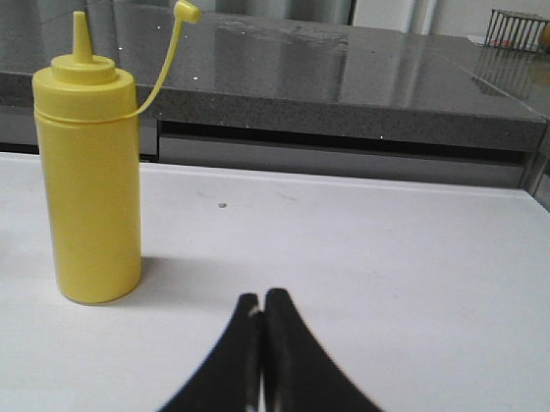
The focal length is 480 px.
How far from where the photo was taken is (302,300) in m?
0.392

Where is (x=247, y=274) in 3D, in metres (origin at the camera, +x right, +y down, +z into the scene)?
(-0.024, 0.058, 0.413)

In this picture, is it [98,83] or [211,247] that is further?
[211,247]

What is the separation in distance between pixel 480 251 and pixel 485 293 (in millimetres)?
69

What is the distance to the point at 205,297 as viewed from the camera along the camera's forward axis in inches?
15.02

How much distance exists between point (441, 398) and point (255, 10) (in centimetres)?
100.4

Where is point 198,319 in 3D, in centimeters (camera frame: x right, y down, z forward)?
(-5.7, 8.4, 36.0)

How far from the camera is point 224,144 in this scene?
578 mm

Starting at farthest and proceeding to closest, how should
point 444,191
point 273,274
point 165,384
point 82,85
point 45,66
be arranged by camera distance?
1. point 444,191
2. point 45,66
3. point 273,274
4. point 165,384
5. point 82,85

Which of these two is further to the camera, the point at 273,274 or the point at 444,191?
the point at 444,191

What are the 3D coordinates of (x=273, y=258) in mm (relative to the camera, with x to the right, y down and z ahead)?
(-1, 47, 436)

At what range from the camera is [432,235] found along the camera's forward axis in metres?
0.501

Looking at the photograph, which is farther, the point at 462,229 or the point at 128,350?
the point at 462,229

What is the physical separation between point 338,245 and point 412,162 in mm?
198

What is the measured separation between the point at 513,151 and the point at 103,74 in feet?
1.713

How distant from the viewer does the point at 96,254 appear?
33.7cm

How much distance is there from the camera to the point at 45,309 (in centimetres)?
35.0

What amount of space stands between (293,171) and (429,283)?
0.764 feet

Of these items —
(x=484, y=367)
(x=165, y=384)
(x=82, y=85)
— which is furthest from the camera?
(x=484, y=367)

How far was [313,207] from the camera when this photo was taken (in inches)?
20.65

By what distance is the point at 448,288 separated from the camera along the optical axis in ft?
1.400

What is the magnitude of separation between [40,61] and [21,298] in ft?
1.059

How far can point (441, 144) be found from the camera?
2.015 feet
